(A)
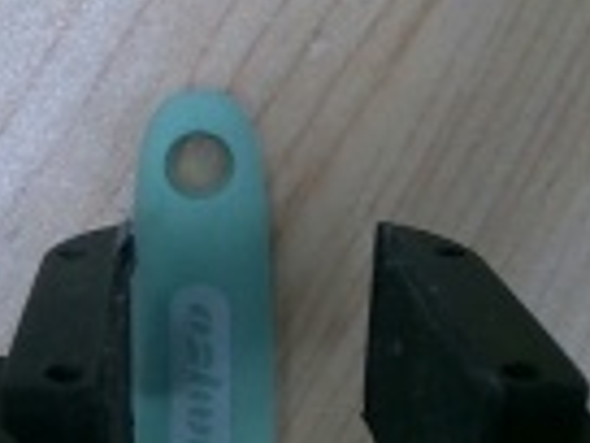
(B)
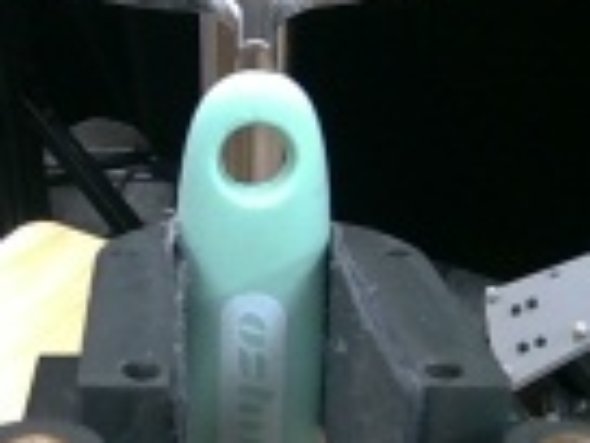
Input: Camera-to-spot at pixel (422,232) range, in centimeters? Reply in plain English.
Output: Somewhere near 163.9 cm.
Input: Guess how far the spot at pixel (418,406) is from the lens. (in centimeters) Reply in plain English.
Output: Depth: 7.7 cm.
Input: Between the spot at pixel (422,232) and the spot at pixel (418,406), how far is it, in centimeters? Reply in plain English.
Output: About 157.4 cm, straight-line.
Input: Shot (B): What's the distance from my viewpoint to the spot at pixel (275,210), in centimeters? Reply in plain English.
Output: The spot at pixel (275,210) sits about 9.8 cm away.
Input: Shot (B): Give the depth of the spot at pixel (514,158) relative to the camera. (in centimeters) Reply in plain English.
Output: Estimated at 150.9 cm.
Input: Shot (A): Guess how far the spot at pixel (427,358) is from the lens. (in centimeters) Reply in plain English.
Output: Around 8.3 cm.
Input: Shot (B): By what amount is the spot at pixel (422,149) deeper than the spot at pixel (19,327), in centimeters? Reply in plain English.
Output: by 90.3 cm
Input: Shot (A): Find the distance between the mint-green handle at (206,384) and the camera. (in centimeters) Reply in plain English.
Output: The mint-green handle at (206,384) sits about 11.0 cm away.
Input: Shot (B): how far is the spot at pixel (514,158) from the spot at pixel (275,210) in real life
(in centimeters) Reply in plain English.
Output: About 145.2 cm, straight-line.
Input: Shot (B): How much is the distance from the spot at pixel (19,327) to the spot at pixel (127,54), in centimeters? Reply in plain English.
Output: About 119.7 cm apart.
